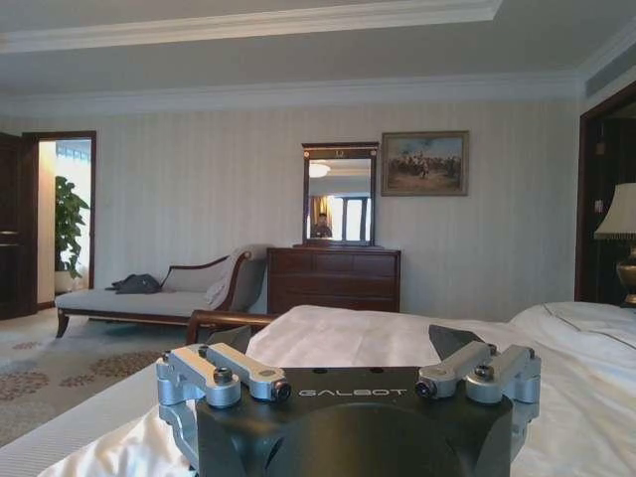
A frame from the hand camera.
Of the spot at pixel [415, 52] and the spot at pixel [222, 106], the shallower in depth is the spot at pixel [415, 52].
The camera's distance to the spot at pixel [50, 175] comes out to four hundred twenty-seven centimetres.
Measured from the camera, the spot at pixel [522, 205] is three hundred thirty-six centimetres away.
